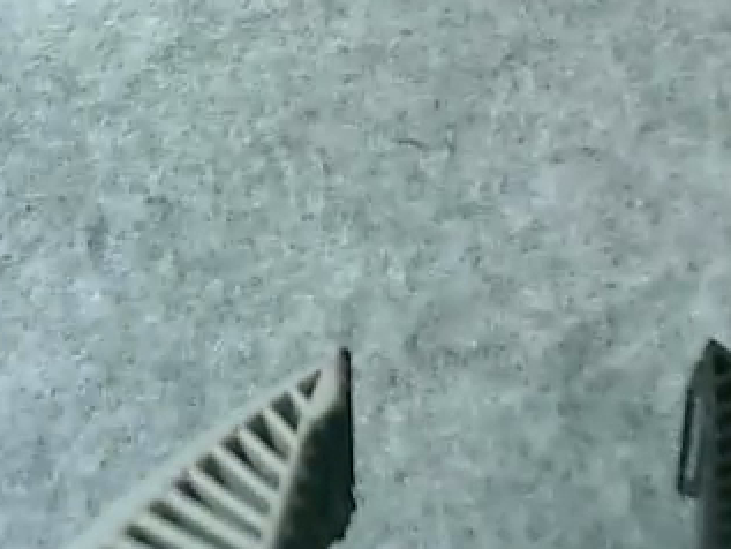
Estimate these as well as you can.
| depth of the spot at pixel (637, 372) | 6.9in |
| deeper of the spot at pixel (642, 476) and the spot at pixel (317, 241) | the spot at pixel (317, 241) |
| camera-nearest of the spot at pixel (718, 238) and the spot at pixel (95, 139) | the spot at pixel (718, 238) |
